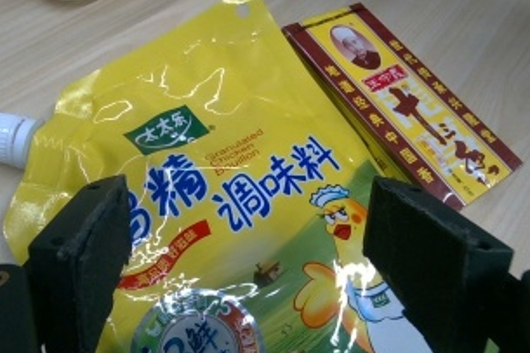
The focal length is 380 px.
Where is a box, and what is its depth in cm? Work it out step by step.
Pixel: (437, 148)
Edge pixels: (306, 20), (479, 194)
Span in the image = √((479 - 306)² + (194 - 20)²) = 245 px
True span ≈ 11.7 cm
Distance from the camera = focal length · true span / span in the image = 380 · 11.7 / 245 = 18.1 cm
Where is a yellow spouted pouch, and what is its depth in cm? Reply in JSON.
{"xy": [258, 303], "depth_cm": 12.9}
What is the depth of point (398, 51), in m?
0.199
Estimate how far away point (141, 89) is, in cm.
17.3
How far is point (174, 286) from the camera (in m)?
0.131
